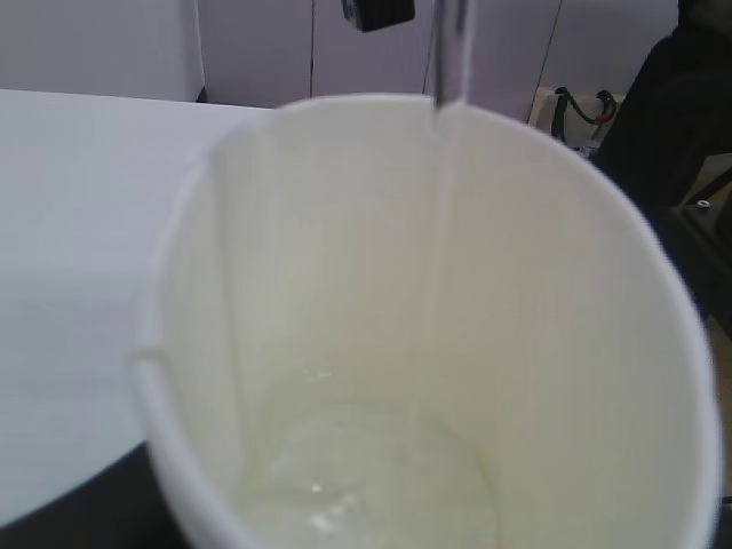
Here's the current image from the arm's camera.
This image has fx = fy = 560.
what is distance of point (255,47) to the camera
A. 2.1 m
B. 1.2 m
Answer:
A.
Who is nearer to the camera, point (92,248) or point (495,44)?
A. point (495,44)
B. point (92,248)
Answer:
B.
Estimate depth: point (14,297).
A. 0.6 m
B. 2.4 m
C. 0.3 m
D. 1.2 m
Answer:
C.
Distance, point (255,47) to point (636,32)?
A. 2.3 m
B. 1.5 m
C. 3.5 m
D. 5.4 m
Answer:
B.
